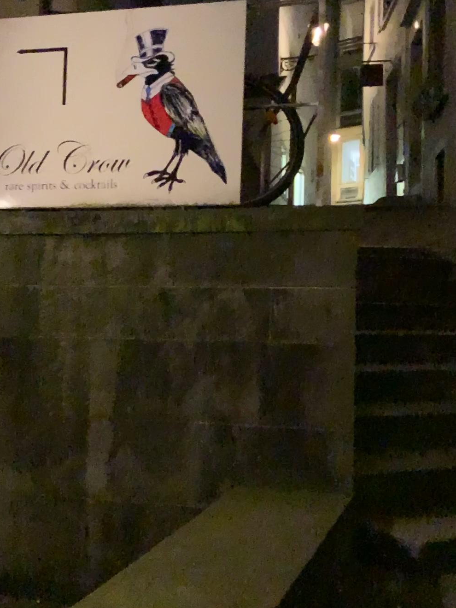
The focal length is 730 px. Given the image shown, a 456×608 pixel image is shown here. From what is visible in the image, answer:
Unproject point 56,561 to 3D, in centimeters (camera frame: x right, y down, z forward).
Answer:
(-77, 116, 327)

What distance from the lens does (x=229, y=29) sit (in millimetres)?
3232

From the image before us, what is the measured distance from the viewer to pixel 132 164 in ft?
10.8

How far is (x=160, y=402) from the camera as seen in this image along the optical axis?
3187mm

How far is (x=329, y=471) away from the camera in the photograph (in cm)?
302

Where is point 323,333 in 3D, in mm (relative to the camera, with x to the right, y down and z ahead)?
(391, 121, 3023)

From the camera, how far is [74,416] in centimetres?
327

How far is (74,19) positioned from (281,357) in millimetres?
1849

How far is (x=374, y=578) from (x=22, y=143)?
2425 mm

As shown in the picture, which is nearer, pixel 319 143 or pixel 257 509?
pixel 257 509

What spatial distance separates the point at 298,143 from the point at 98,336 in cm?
124

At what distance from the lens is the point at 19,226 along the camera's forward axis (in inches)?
131

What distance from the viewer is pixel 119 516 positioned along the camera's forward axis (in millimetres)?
3218

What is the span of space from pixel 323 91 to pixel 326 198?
47 cm

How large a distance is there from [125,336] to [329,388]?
915mm

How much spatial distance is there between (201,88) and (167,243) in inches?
27.9

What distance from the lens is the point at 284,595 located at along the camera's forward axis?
1948 millimetres

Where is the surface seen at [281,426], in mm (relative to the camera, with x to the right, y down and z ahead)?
(224, 515, 3069)

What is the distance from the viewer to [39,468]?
3.30 meters
